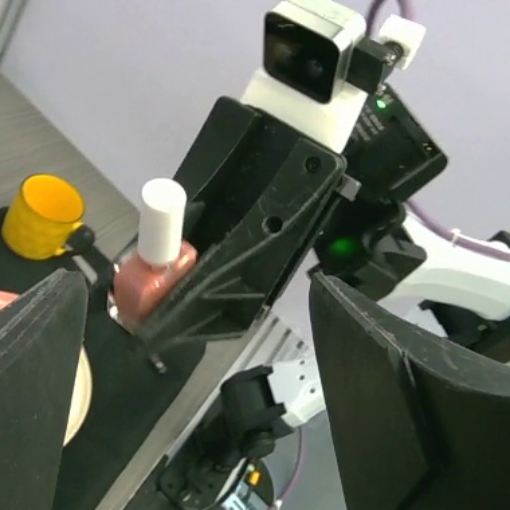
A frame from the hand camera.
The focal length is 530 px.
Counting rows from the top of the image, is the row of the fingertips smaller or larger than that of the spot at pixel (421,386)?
smaller
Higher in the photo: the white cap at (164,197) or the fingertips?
the white cap at (164,197)
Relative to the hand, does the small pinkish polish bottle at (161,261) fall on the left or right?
left
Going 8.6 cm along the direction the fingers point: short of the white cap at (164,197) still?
no
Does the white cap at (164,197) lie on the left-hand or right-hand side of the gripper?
left
